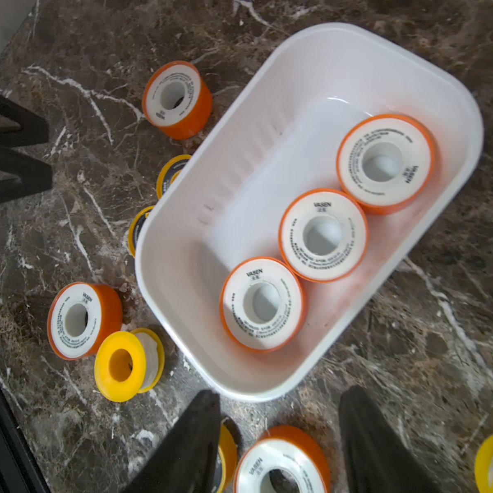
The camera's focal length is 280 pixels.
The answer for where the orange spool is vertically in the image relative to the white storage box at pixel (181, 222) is down.
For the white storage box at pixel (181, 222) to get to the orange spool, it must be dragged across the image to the right.
